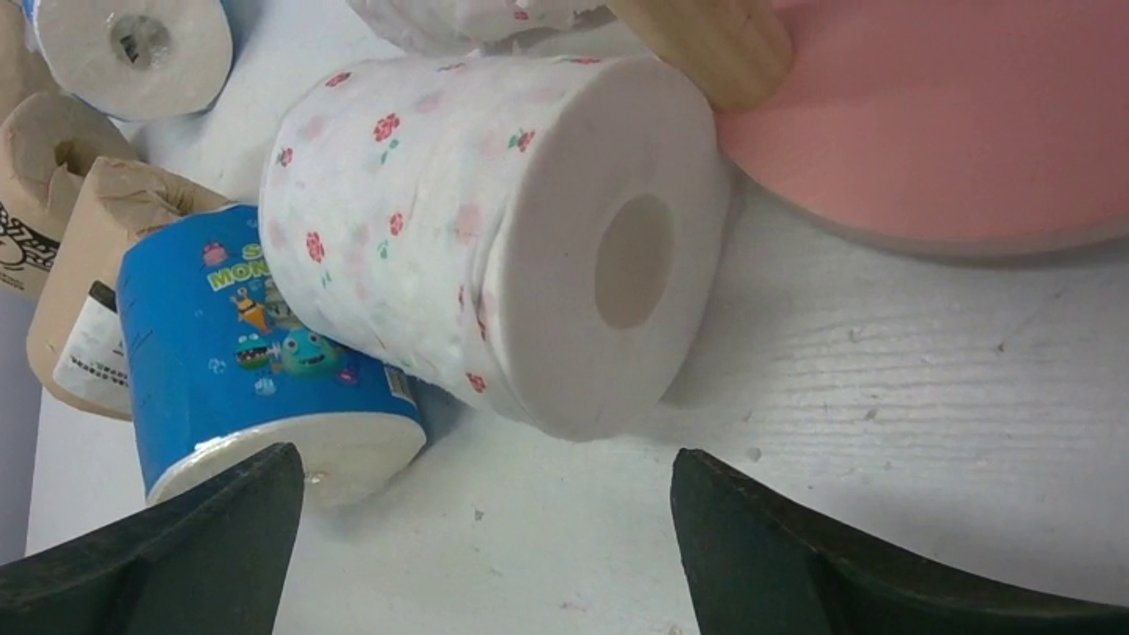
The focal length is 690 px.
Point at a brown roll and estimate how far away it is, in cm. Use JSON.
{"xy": [136, 197], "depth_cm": 34.4}
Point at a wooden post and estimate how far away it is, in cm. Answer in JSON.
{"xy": [719, 38], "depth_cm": 17.4}
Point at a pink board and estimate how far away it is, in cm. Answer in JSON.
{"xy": [961, 129], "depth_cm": 16.6}
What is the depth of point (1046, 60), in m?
0.16
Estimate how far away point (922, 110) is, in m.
0.17
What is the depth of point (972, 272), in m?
0.18
